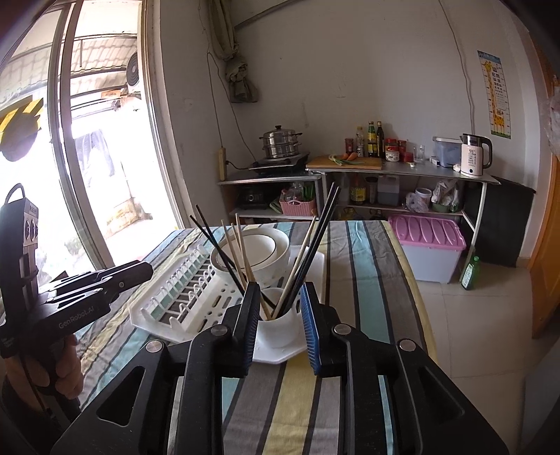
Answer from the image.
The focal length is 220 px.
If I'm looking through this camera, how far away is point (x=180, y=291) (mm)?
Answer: Its depth is about 427 millimetres.
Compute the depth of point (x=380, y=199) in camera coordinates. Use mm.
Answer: Roughly 1383 millimetres from the viewpoint.
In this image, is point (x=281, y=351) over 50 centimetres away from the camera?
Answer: No
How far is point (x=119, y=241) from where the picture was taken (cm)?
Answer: 262.0 centimetres.
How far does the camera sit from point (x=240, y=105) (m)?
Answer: 1.565 metres or so.
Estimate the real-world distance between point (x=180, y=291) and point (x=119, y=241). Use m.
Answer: It's about 3.103 metres.
